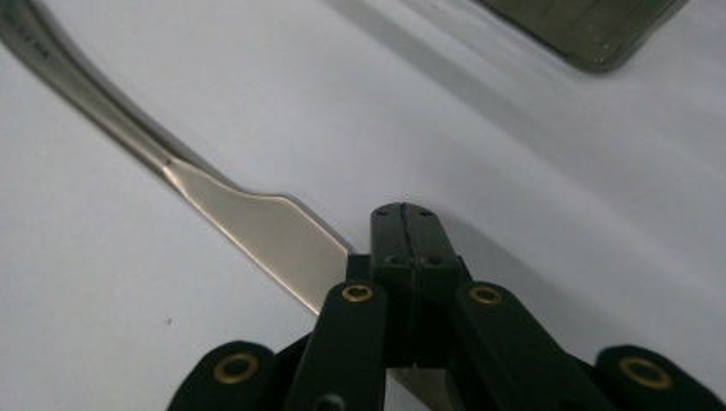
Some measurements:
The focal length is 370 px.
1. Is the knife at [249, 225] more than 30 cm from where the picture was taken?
No
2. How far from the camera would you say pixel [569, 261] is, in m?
0.103
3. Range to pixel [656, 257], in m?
0.100
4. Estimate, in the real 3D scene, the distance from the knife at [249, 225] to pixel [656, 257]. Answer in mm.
117
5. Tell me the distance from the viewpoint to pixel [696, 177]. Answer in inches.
4.1
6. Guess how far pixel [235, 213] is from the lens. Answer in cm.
11.7
